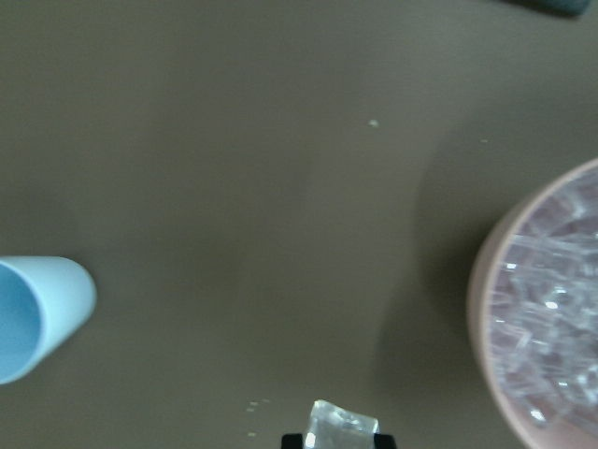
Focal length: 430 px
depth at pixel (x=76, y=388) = 13.7 in
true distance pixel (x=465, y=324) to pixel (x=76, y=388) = 12.3 in
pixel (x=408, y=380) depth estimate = 13.0 in
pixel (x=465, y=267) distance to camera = 12.8 in
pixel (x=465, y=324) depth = 12.8 in
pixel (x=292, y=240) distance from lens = 13.1 in
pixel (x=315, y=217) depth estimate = 13.0 in
